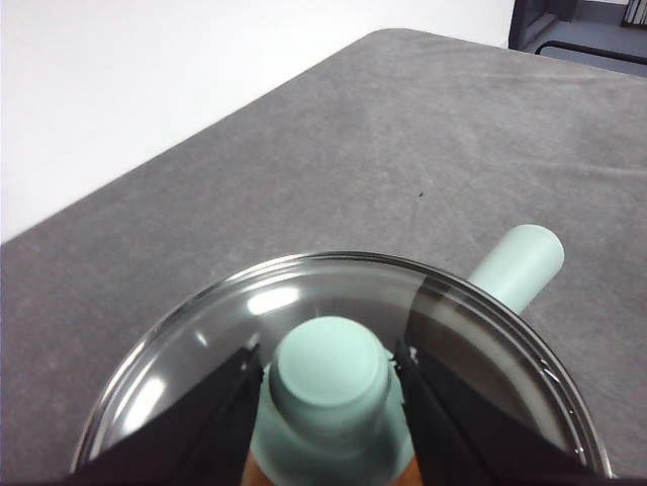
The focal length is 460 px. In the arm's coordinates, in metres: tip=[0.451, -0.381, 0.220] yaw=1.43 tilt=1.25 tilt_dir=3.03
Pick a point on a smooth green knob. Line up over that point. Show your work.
Smooth green knob: at (333, 366)
Spot straight below the gripper: (334, 354)
Error right in the picture ≈ 0.000 m
Error up in the picture ≈ -0.007 m
Picture right, in the arm's axes = (cos(yaw), sin(yaw)) = (cos(1.43), sin(1.43)) = (0.140, 0.990)
Picture up, in the arm's axes = (-sin(yaw), cos(yaw)) = (-0.990, 0.140)
Move = error right * picture right + error up * picture up = 0.000 * (0.140, 0.990) + (-0.007) * (-0.990, 0.140) = (0.007, -0.001) m
New position = tip + move = (0.451, -0.381) + (0.007, -0.001) = (0.458, -0.382) m
Length of the move = sqrt(0.007^2 + (-0.001)^2) = 0.007 m
Already lined up (within 0.02 m)? 0.007 < 0.02, so yes
